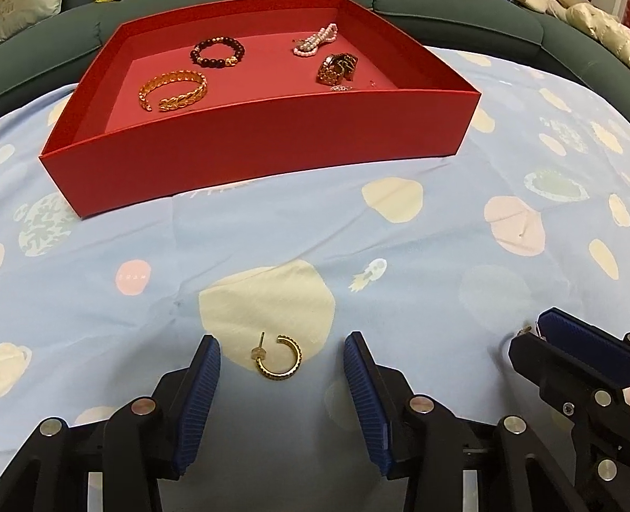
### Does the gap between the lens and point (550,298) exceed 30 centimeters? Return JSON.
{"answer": false}

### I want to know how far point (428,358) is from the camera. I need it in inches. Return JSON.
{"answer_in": 4.9}

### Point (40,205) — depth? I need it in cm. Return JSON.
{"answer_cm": 15.7}

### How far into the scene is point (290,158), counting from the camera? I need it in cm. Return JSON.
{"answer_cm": 16.6}

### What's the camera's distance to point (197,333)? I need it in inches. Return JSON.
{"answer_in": 4.9}

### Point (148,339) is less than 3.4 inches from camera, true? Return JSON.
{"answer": false}

